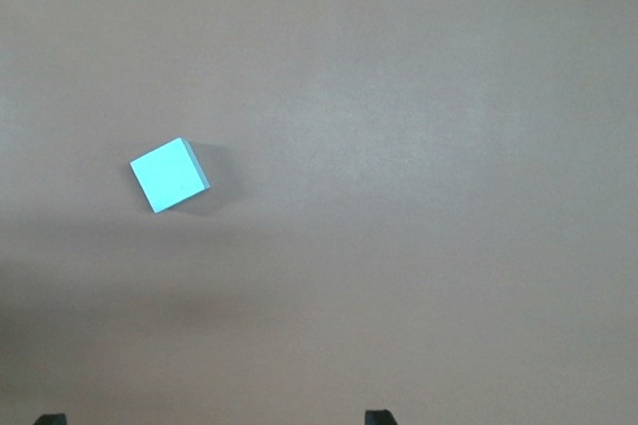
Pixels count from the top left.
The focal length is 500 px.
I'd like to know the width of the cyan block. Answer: 6.4 cm.
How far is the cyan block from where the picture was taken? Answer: 51.8 cm.
